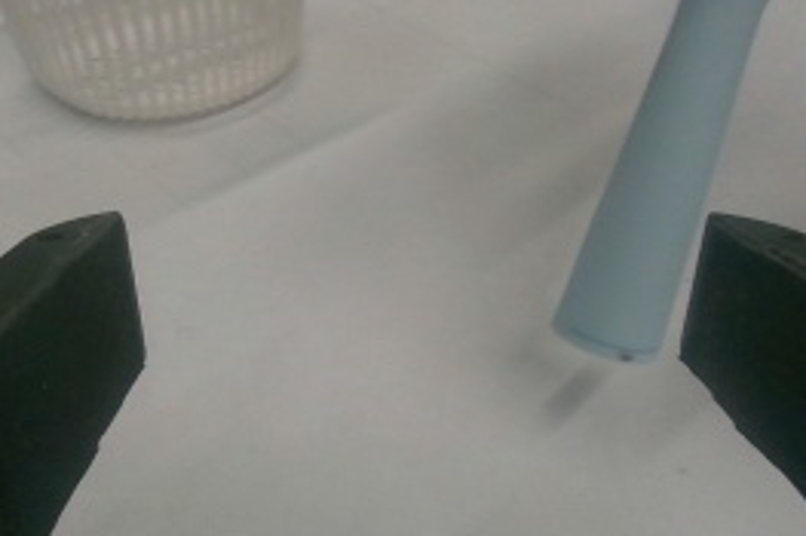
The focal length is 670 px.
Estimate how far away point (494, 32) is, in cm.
37.3
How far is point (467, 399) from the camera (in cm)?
20.7
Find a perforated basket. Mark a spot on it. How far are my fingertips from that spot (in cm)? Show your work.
Where the fingertips would meet: at (409, 262), depth: about 10.8 cm
Perforated basket: at (151, 7), depth: about 24.6 cm
Ahead = object depth - fingertip depth = 24.6 - 10.8 = 13.8 cm
Right of the fingertips: about -9.0 cm
Down from the fingertips: about -10.1 cm
Total distance = sqrt(ahead^2 + right^2 + down^2) = sqrt(13.8^2 + (-9.0)^2 + (-10.1)^2) = 19.3 cm
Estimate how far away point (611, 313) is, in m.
0.18
